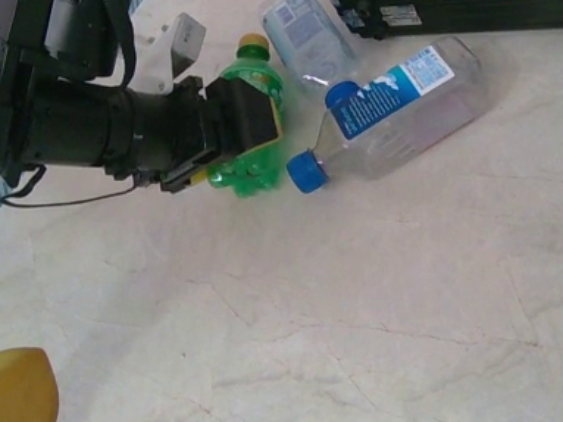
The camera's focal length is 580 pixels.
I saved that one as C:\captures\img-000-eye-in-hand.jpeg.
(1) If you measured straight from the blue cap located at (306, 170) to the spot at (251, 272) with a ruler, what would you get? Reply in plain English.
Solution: Somewhere around 9.8 centimetres.
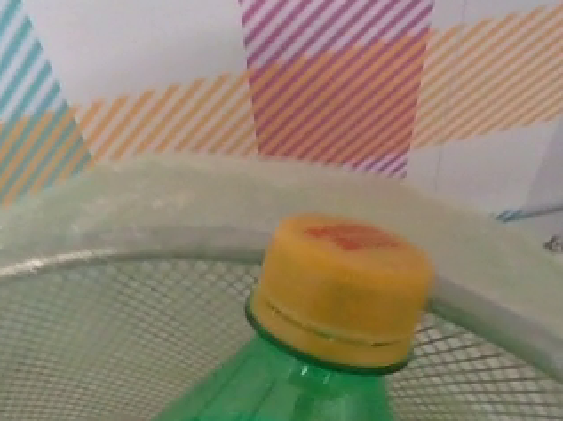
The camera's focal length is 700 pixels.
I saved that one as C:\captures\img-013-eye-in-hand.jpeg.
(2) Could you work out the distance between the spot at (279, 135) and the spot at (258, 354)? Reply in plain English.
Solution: 26.0 centimetres or so.
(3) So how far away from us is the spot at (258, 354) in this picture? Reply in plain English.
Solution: About 13.4 centimetres from the camera.
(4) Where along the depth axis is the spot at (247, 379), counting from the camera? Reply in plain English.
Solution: About 13.3 centimetres.
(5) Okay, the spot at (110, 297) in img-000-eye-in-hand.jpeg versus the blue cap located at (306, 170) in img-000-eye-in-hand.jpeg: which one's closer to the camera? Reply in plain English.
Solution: It looks like the blue cap located at (306, 170) in img-000-eye-in-hand.jpeg is nearer.
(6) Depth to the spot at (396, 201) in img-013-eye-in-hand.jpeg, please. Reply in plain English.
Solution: It's about 13.5 centimetres away.
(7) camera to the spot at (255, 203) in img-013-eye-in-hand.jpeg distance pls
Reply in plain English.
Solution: Depth: 14.2 centimetres.
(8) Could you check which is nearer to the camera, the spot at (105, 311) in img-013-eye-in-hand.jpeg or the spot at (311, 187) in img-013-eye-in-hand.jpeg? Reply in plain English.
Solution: The spot at (311, 187) in img-013-eye-in-hand.jpeg is the nearer one.
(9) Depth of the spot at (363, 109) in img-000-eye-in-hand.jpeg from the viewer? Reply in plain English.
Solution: The depth is 41.4 centimetres.
